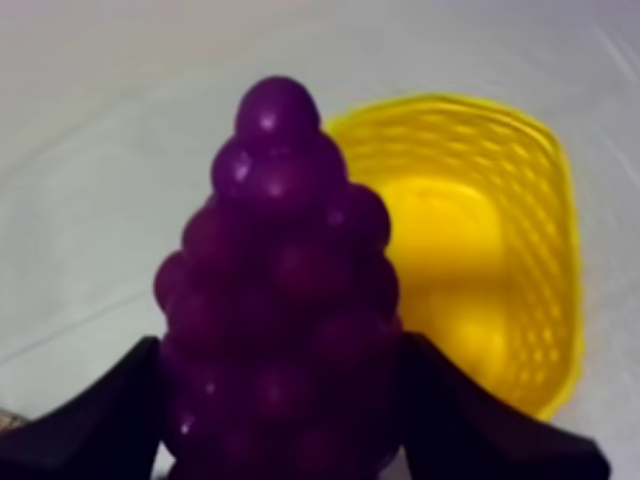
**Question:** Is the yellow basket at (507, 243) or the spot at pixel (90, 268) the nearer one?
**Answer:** I'd say the yellow basket at (507, 243).

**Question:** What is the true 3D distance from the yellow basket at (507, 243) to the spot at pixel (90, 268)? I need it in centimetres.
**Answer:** roughly 36.8 centimeters

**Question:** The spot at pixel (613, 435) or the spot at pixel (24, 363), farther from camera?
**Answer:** That would be the spot at pixel (24, 363).

